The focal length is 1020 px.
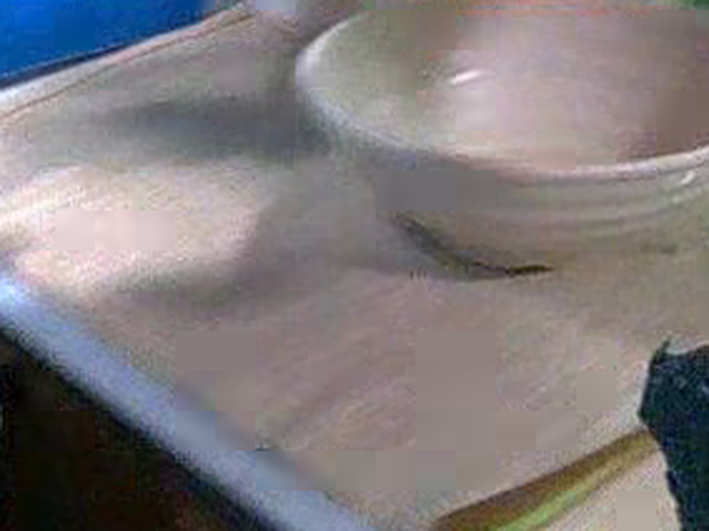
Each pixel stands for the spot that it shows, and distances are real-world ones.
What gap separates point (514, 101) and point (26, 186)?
0.20 m

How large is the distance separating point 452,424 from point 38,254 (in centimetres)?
17.4

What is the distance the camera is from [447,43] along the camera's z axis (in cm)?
42.6

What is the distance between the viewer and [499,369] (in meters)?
0.32

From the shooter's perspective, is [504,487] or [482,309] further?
[482,309]

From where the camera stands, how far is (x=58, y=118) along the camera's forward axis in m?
0.47

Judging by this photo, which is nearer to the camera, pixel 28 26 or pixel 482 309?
pixel 482 309

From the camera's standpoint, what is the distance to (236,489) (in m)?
0.28

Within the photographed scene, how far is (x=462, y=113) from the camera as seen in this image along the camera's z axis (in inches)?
16.75

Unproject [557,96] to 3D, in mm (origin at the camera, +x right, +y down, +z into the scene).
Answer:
(81, -68, 420)

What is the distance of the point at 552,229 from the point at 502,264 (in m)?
0.03

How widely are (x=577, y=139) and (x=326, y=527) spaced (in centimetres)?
21.3

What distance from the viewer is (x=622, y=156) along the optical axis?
1.350 ft

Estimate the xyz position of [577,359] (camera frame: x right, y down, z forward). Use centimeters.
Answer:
(6.8, 2.9, 31.9)

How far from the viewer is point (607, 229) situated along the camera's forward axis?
33.3 cm

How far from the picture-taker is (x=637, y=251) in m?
0.36

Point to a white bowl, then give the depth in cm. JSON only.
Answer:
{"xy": [544, 116], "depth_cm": 42.0}
